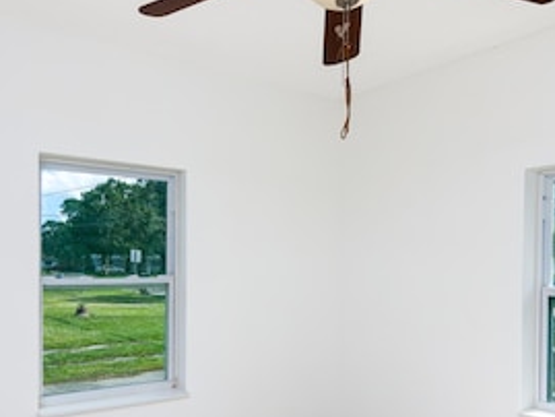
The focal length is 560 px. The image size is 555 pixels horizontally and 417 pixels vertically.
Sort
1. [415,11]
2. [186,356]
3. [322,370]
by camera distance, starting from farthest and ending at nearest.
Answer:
1. [322,370]
2. [186,356]
3. [415,11]

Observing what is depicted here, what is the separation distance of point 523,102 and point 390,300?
4.71ft

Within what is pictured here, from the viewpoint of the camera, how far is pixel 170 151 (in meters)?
3.43

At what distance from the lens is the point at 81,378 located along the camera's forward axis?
10.3ft

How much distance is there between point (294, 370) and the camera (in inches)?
151

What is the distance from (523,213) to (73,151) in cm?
246

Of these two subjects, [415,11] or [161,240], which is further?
[161,240]

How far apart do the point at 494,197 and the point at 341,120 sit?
1.46 meters

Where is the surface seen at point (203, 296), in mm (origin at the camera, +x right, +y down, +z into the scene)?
(-473, 567, 3466)

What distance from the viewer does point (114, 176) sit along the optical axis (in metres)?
3.34

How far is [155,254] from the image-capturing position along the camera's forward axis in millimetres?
3448

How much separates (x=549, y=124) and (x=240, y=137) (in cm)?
182

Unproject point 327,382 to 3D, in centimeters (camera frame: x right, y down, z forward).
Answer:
(37, 131, 401)

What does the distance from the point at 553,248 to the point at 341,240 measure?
1513 millimetres

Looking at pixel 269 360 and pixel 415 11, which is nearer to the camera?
pixel 415 11

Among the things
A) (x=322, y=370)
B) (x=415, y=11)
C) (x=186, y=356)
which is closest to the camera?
(x=415, y=11)

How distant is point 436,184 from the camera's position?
353cm

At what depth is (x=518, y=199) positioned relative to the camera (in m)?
3.09

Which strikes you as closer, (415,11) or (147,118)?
(415,11)

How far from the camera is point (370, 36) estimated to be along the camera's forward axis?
3143 mm

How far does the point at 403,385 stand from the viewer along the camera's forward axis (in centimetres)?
358

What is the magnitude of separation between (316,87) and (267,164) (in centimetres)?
64

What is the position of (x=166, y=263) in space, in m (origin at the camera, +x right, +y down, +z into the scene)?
(-0.71, 0.36, 3.47)
